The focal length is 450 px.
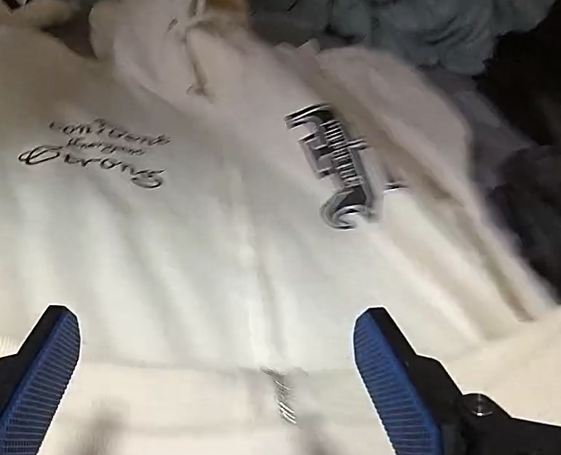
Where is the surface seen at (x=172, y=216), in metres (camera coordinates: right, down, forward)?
(-0.075, -0.007, 0.305)

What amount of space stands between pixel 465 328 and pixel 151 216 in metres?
0.24

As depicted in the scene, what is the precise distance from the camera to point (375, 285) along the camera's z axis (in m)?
0.31

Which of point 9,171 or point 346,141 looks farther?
point 346,141

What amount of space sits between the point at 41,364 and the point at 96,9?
53.7 cm

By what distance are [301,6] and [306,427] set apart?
734 mm

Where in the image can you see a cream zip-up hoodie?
(142,232)

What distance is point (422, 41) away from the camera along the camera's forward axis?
0.83 meters

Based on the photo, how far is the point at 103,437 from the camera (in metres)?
0.18

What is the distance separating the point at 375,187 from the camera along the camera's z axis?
1.205 ft

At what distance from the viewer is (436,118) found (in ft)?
1.41

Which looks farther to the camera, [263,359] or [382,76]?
[382,76]

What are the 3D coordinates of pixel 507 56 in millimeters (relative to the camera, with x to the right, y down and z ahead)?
(508, -355, 837)

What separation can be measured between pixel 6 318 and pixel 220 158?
230 mm

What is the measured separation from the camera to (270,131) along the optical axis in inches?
15.25

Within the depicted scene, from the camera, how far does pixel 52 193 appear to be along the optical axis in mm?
283

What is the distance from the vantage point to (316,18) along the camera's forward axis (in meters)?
0.77

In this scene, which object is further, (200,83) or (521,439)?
(200,83)
